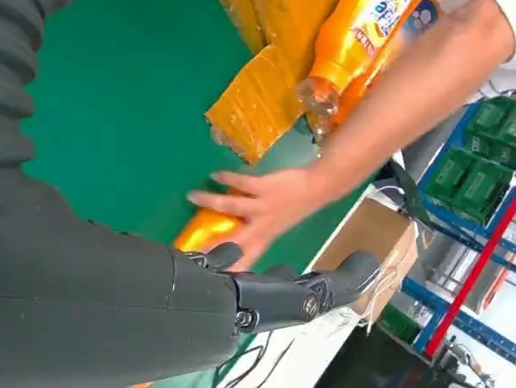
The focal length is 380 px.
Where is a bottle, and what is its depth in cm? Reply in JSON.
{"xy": [372, 9], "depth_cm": 45.3}
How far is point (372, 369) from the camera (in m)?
1.830
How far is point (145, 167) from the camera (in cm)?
40.4
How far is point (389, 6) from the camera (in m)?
0.463
